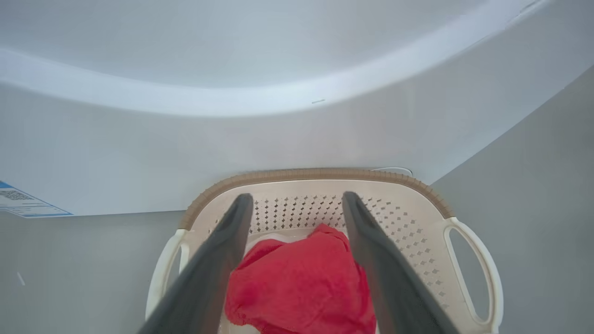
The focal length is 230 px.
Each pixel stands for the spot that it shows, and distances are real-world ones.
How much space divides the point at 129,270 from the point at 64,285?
76 mm

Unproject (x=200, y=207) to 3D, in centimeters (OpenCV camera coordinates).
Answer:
(-8.7, 2.6, 19.9)

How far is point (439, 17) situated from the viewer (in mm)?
120

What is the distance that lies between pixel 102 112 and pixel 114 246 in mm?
205

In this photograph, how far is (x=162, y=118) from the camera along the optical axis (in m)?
0.180

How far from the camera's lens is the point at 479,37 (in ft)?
0.413

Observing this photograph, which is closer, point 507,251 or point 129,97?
point 129,97

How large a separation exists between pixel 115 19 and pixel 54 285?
12.90 inches

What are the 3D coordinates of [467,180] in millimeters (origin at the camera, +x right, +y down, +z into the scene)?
(356, 6, 464)

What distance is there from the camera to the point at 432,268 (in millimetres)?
263

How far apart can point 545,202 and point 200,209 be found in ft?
2.362

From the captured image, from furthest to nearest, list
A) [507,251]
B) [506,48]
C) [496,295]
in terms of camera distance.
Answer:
[507,251], [496,295], [506,48]

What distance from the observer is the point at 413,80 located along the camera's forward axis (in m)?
0.151

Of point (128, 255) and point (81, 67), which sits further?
point (128, 255)

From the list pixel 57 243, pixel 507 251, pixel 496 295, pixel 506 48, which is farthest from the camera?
pixel 507 251

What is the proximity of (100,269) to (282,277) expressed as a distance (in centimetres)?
23.8

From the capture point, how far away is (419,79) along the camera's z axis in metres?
0.151

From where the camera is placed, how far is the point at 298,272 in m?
0.251

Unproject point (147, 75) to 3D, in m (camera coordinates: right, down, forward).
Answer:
(-0.100, -0.067, 0.145)

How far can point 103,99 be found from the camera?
0.529ft

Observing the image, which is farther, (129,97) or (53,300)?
(53,300)

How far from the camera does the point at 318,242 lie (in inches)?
10.73

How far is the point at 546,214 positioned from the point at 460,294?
45.9 centimetres
